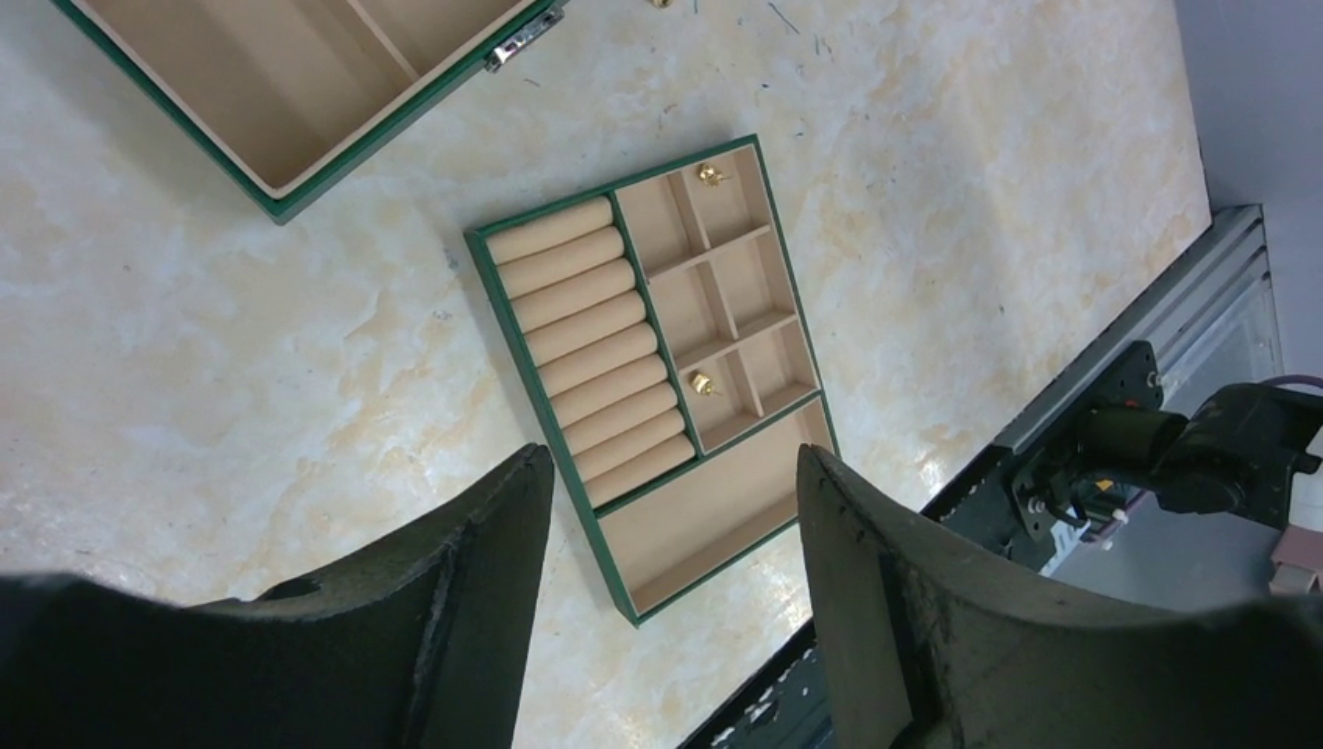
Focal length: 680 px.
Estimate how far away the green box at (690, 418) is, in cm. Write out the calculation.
True size ≈ 21.5 cm
Edge pixels: (610, 184), (739, 557)
Size in pixels = √((739 - 610)² + (557 - 184)²) = 395 px
Depth = focal length × true size / size in pixels = 680 × 21.5 / 395 = 37.0 cm
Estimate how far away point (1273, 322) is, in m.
0.68
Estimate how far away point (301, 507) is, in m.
0.29
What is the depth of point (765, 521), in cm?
40.0
